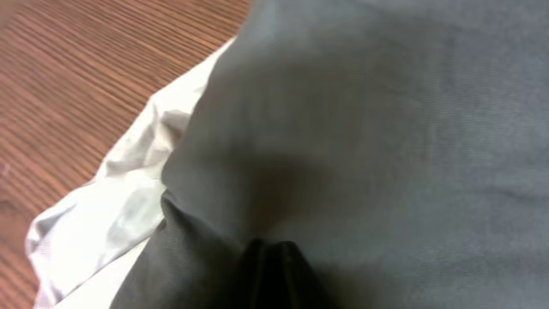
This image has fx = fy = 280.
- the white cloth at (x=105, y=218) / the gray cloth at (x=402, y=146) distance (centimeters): 13.5
